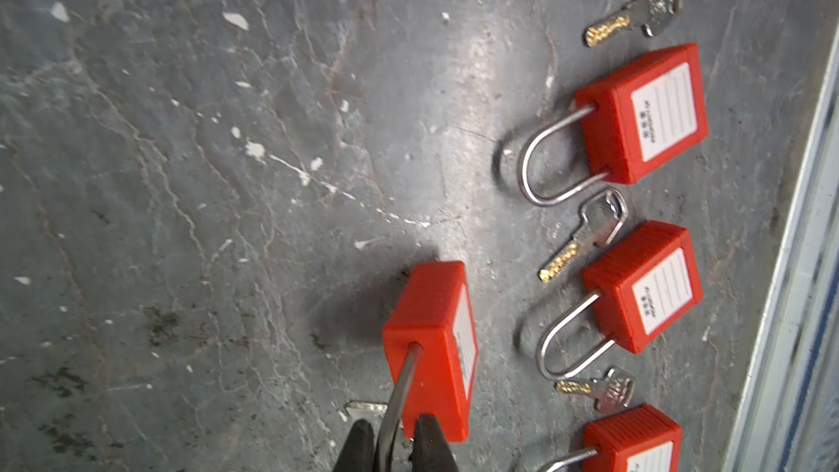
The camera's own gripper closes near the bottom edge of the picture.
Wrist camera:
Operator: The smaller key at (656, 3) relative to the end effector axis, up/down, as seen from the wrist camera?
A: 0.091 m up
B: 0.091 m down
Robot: A
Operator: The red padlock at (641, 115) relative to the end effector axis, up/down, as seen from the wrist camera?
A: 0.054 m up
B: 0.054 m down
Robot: A
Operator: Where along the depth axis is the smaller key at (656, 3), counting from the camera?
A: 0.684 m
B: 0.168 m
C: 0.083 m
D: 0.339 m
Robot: B
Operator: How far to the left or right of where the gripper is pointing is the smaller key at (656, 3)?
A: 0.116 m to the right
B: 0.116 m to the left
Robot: A
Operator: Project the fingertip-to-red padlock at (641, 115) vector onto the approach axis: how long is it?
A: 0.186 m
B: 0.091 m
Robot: B
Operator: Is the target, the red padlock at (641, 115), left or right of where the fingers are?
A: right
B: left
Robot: A
